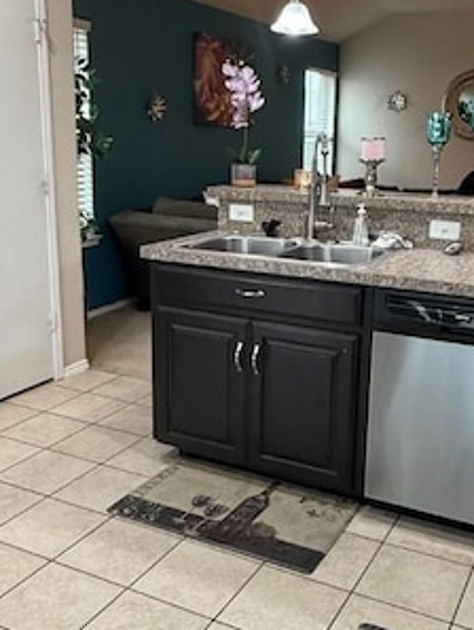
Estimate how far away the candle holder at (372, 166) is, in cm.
292.3
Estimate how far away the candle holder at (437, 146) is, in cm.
290.0
